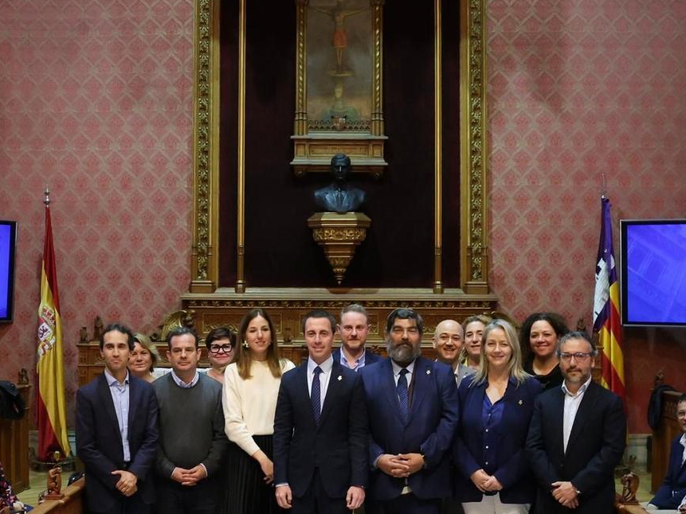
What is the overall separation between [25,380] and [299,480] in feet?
15.2

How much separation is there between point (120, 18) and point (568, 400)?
612 cm

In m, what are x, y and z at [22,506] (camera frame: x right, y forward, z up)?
(-1.53, 5.57, -1.19)

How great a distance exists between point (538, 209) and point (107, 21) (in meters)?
3.93

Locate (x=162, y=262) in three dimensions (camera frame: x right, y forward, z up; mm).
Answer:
(-1516, 9929, -44)

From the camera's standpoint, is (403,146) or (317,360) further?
(403,146)

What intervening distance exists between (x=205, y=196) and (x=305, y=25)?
65.3 inches

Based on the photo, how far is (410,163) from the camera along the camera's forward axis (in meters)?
10.0

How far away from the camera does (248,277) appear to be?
9.99 meters

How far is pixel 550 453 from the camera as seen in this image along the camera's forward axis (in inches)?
203

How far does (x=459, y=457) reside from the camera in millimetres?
5256

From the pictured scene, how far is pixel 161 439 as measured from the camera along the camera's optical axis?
213 inches

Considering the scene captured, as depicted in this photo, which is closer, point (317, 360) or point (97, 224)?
point (317, 360)

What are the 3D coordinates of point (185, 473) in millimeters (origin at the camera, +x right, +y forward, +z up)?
(-711, 5292, -975)

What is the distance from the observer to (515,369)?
17.7 ft

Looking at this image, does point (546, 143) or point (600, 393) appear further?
point (546, 143)

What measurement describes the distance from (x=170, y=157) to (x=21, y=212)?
133cm

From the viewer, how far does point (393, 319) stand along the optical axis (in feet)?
17.8

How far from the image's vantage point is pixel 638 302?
30.5ft

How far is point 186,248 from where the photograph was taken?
9932 mm

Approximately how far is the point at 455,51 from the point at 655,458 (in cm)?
380
